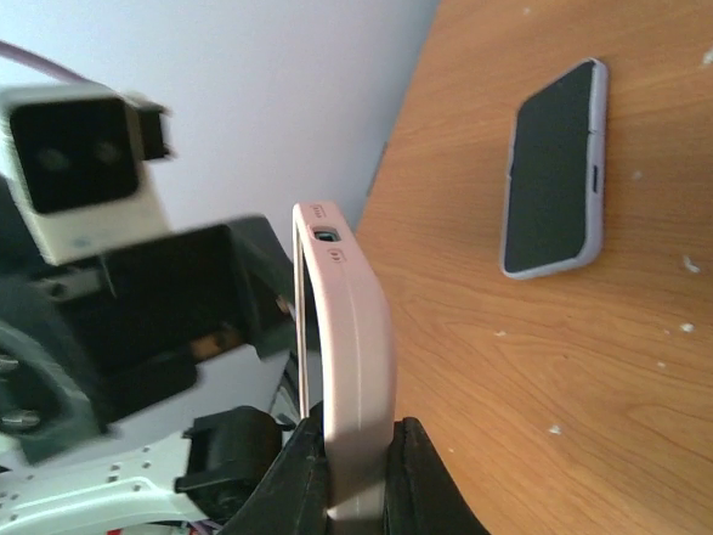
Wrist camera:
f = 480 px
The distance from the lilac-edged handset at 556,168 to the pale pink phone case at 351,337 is 290 millimeters.
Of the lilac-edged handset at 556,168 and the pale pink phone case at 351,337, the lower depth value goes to the pale pink phone case.
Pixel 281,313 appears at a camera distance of 210 millimeters.
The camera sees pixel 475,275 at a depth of 386 millimeters.
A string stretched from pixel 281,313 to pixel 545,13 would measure 370 millimeters.
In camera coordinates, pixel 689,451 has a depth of 208 millimeters.
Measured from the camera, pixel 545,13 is 412 millimeters away.
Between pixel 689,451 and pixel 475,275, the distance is 200 millimeters.
